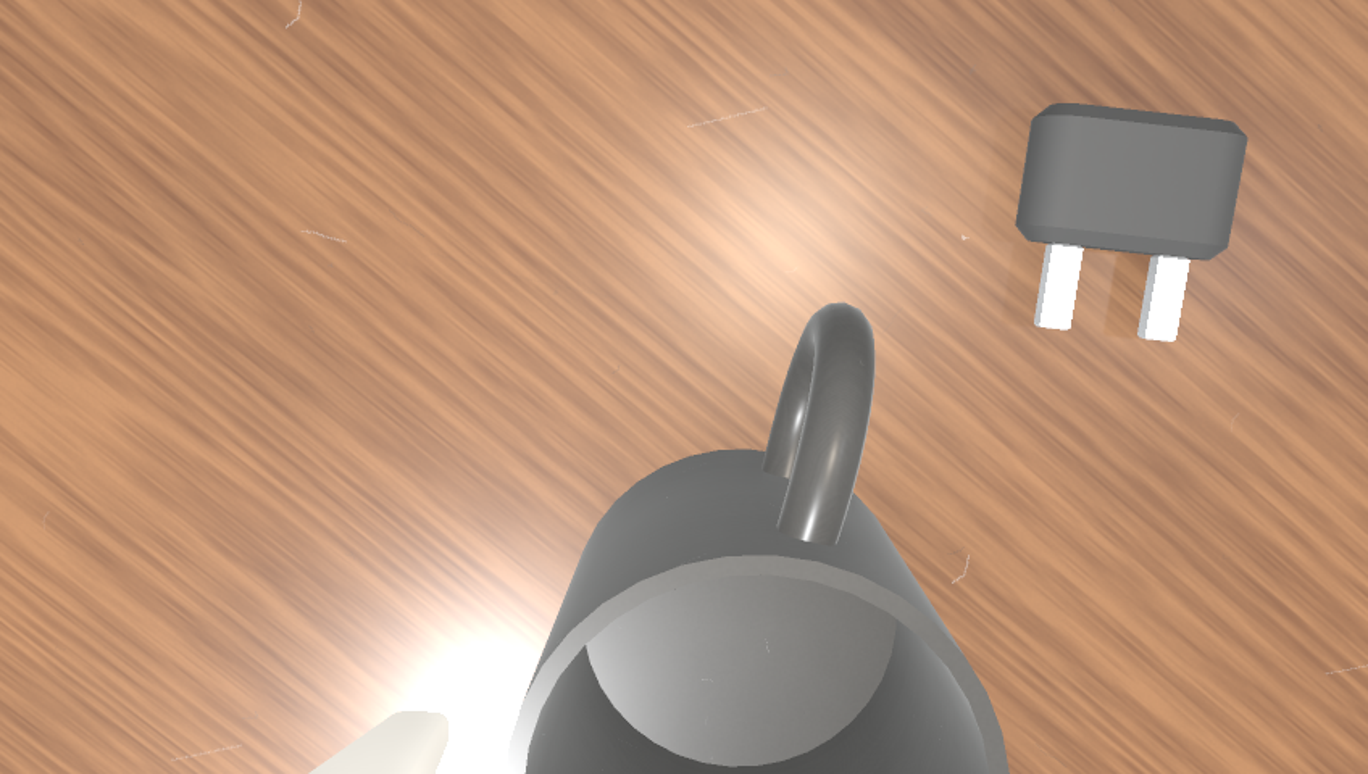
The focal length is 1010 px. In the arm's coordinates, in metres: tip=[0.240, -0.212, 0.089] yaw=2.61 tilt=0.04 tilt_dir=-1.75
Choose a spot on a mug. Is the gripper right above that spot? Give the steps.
Mug: pixel (757, 636)
Going straight down, the gripper lands at: (819, 446)
Gap right in the image ≈ -0.013 m
Gap up in the image ≈ -0.043 m
Image right, in the arm's axes = (cos(yaw), sin(yaw)) = (cos(2.61), sin(2.61)) = (-0.862, 0.507)
Image up, in the arm's axes = (-sin(yaw), cos(yaw)) = (-0.507, -0.862)
Move = gap right · image right + gap up · image up = -0.013 · (-0.862, 0.507) + (-0.043) · (-0.507, -0.862) = (0.033, 0.030) m
Goal = tip + move = (0.240, -0.212) + (0.033, 0.030) = (0.273, -0.182) m
Length of the move = √(0.033² + 0.030²) = 0.045 m
Lined up (within 0.02 m)? 0.045 ≥ 0.02, so no
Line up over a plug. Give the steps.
Plug: pixel (1128, 200)
Going straight down, the gripper lands at: (819, 446)
Gap right in the image ≈ 0.058 m
Gap up in the image ≈ 0.053 m
Image right, in the arm's axes = (cos(yaw), sin(yaw)) = (cos(2.61), sin(2.61)) = (-0.862, 0.507)
Image up, in the arm's axes = (-sin(yaw), cos(yaw)) = (-0.507, -0.862)
Move = gap right · image right + gap up · image up = 0.058 · (-0.862, 0.507) + 0.053 · (-0.507, -0.862) = (-0.077, -0.016) m
Goal = tip + move = (0.240, -0.212) + (-0.077, -0.016) = (0.163, -0.228) m
Length of the move = √((-0.077)² + (-0.016)²) = 0.079 m
Lined up before the move (within 0.02 m)? 0.079 ≥ 0.02, so no
